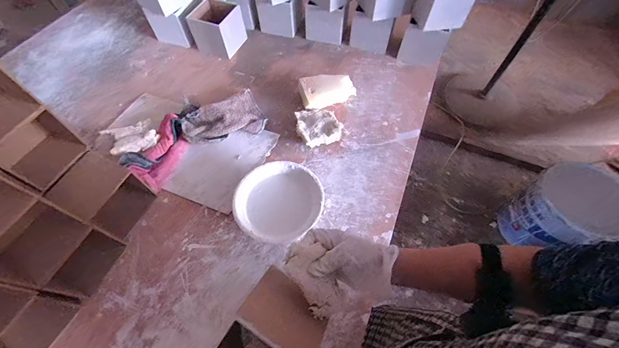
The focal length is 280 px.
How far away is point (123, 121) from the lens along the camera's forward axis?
0.710 metres

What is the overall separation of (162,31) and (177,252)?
2.292 ft

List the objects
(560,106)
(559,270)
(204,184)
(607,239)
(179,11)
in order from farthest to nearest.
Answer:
1. (560,106)
2. (607,239)
3. (179,11)
4. (204,184)
5. (559,270)

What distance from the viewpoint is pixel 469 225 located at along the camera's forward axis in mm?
1254

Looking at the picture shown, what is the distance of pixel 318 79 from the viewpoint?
0.735 m

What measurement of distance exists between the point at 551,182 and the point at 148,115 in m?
1.329

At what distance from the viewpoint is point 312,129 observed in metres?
0.672

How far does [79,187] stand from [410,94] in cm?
78.2

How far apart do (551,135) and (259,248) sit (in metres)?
1.431

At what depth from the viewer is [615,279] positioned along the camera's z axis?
24.6 centimetres

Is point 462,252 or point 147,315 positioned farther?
point 147,315

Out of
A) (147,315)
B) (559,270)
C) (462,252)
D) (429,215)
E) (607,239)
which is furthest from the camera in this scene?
(429,215)

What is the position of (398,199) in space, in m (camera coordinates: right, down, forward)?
(0.190, 0.053, 0.608)

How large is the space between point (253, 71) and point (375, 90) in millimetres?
363

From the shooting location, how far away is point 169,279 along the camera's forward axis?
0.534 meters

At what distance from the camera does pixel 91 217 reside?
54.8 cm

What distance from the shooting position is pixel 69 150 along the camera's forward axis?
1.769 ft

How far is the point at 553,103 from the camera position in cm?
150.3

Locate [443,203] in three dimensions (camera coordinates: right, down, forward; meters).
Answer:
(0.616, 0.138, 1.313)

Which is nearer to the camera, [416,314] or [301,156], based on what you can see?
[416,314]

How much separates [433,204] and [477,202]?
0.209 m

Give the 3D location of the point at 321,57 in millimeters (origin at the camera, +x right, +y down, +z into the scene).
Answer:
(36, -352, 861)
